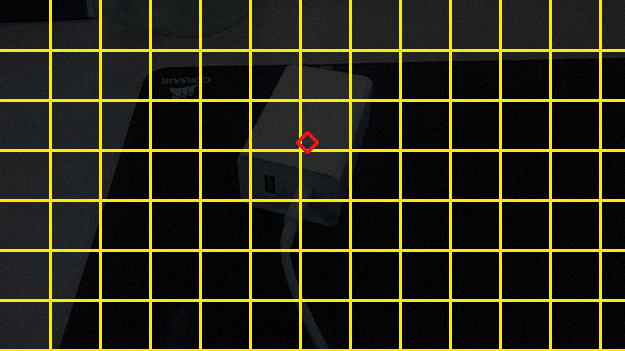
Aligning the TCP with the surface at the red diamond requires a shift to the right.
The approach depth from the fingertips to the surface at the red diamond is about 13 centimetres.
